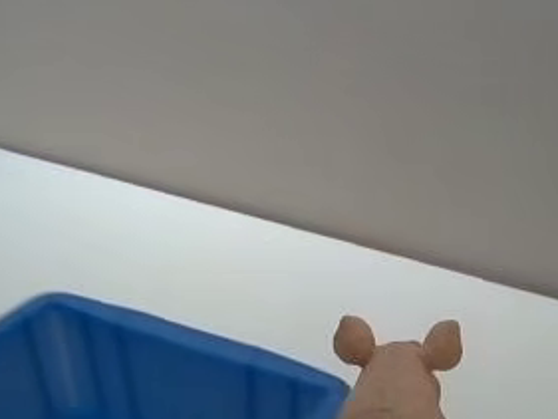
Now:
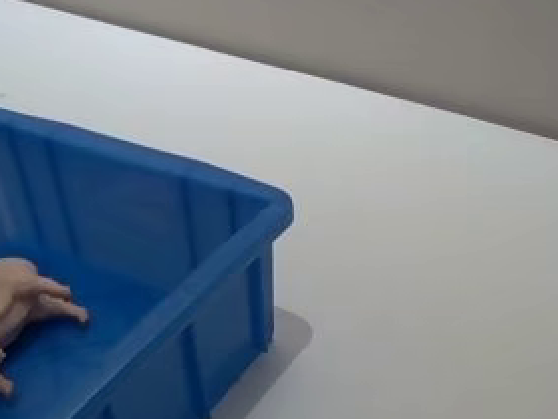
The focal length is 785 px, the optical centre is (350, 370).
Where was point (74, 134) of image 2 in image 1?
[144, 321]
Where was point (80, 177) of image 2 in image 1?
[147, 360]
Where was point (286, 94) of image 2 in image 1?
[323, 260]
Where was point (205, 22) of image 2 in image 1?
[245, 191]
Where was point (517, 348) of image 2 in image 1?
out of view
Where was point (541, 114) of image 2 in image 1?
out of view
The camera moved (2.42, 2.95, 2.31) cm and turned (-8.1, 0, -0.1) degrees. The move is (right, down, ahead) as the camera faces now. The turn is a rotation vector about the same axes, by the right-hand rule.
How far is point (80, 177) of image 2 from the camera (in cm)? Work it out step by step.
Match in image 1: (147, 360)
Lens distortion: small
Without the rotation = (147, 360) rotated by (8.1, 0, 0.1) degrees = (145, 248)
Disparity in y = 248 - 177 = 71 px
Pixels from centre = 248 - 370 = -122 px
Depth = (focal length * move down - pixels from centre * move ahead) / disparity = (785 * 2.95 - (-122) * 2.31) / 71 = (2315.75 - (-281.82)) / 71 = 2597.57 / 71 = 36.6 cm
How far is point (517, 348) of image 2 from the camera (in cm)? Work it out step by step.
Match in image 1: out of view, so can't triangulate
Depth: about 36.2 cm
